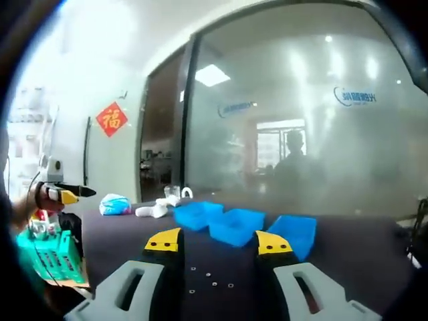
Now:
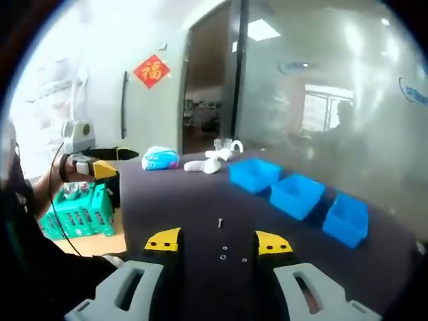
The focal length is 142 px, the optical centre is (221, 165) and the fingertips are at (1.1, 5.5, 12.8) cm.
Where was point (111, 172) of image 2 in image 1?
[74, 200]
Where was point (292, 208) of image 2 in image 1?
[233, 238]
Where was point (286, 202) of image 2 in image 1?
[226, 233]
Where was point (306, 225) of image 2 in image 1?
[248, 250]
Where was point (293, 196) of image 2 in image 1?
[233, 228]
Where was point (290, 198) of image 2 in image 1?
[230, 229]
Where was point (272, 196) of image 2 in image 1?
[211, 231]
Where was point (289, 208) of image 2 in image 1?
[229, 239]
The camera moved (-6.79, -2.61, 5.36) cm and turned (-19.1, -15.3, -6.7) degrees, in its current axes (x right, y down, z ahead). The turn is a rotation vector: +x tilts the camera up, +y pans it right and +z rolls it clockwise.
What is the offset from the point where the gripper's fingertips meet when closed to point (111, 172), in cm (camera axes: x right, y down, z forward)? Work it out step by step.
Same point in image 1: (74, 200)
Lens distortion: too large to triangulate
Estimated depth: about 15.9 cm
Right of the camera: about -15.9 cm
Down from the camera: about 1.0 cm
From the fingertips = (right, down, depth) - fingertips = (-15.9, 1.0, 15.9) - (1.1, 5.5, 12.8) = (-17.0, -4.5, 3.1) cm
Between the fingers? no
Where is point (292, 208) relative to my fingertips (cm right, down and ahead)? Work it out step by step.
Same point in image 1: (233, 238)
Lens distortion: too large to triangulate
Estimated depth: about 30.2 cm
Right of the camera: about 17.1 cm
Down from the camera: about 10.6 cm
From the fingertips = (right, down, depth) - fingertips = (17.1, 10.6, 30.2) - (1.1, 5.5, 12.8) = (16.0, 5.1, 17.4) cm
Between the fingers? no
